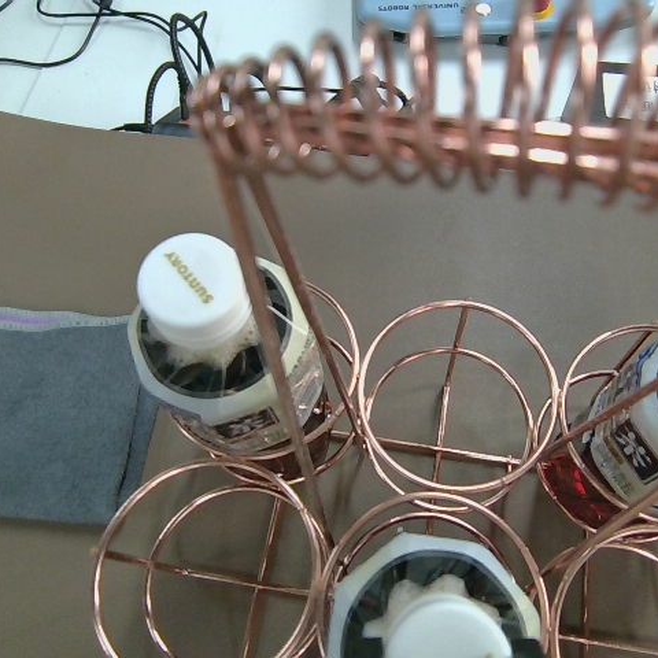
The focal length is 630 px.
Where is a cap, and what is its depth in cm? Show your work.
Location: (192, 295)
Opposite edges: (175, 235), (207, 347)
Apparent size = √((207 - 175)² + (347 - 235)²) = 116 px
Actual size ≈ 3.5 cm
Distance from the camera = focal length × actual size / apparent size = 630 × 3.5 / 116 = 19.0 cm
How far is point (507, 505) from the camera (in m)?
0.361
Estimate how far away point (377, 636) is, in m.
0.168
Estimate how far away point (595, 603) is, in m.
0.341
